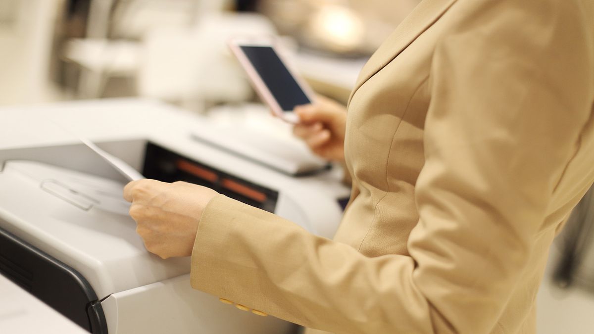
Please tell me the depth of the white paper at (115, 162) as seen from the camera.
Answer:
105.7 cm.
